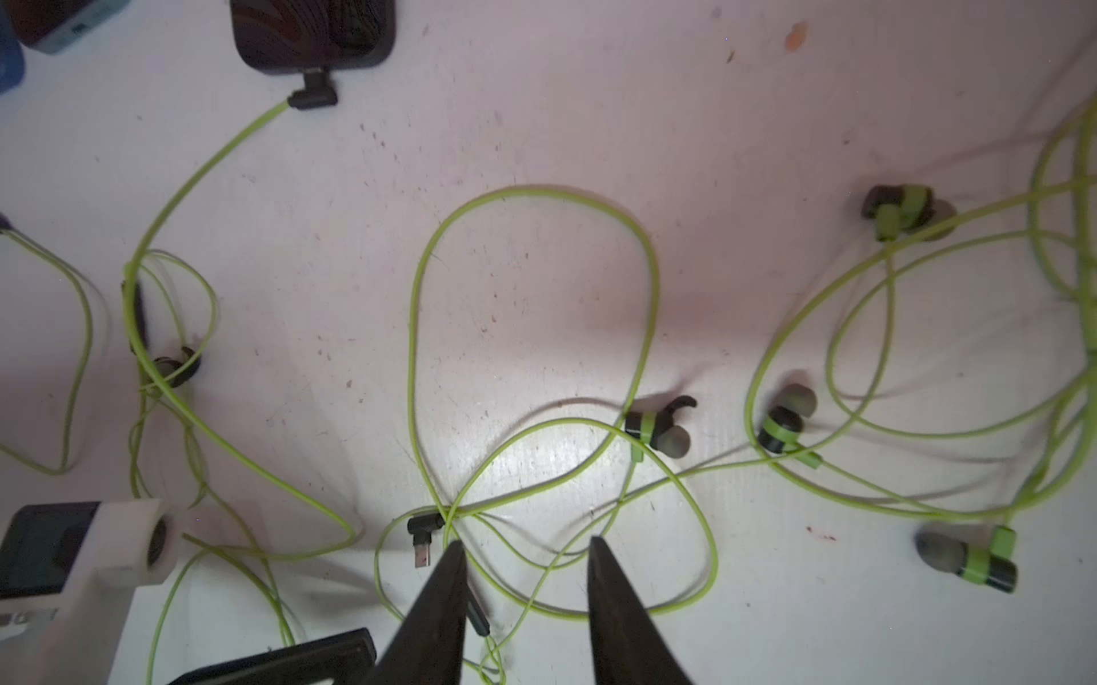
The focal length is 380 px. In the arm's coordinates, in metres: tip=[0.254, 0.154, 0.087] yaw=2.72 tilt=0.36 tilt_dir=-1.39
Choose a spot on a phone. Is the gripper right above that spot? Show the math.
Phone: pixel (291, 34)
Spot straight below the gripper: (569, 434)
Error right in the image: about -0.117 m
Error up in the image: about 0.156 m
Image right, in the arm's axes = (cos(yaw), sin(yaw)) = (cos(2.72), sin(2.72)) = (-0.912, 0.409)
Image up, in the arm's axes = (-sin(yaw), cos(yaw)) = (-0.409, -0.912)
Move = error right * image right + error up * image up = -0.117 * (-0.912, 0.409) + 0.156 * (-0.409, -0.912) = (0.043, -0.190) m
Target = tip + move = (0.254, 0.154) + (0.043, -0.190) = (0.297, -0.036) m
Length of the move = sqrt(0.043^2 + (-0.190)^2) = 0.195 m
Lined up (within 0.02 m)? 0.195 >= 0.02, so no
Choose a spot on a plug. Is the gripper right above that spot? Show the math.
Plug: pixel (424, 524)
Spot straight below the gripper: (569, 434)
Error right in the image: about -0.069 m
Error up in the image: about -0.047 m
Image right, in the arm's axes = (cos(yaw), sin(yaw)) = (cos(2.72), sin(2.72)) = (-0.912, 0.409)
Image up, in the arm's axes = (-sin(yaw), cos(yaw)) = (-0.409, -0.912)
Move = error right * image right + error up * image up = -0.069 * (-0.912, 0.409) + (-0.047) * (-0.409, -0.912) = (0.082, 0.015) m
Target = tip + move = (0.254, 0.154) + (0.082, 0.015) = (0.336, 0.169) m
Length of the move = sqrt(0.082^2 + 0.015^2) = 0.083 m
Lined up (within 0.02 m)? 0.083 >= 0.02, so no
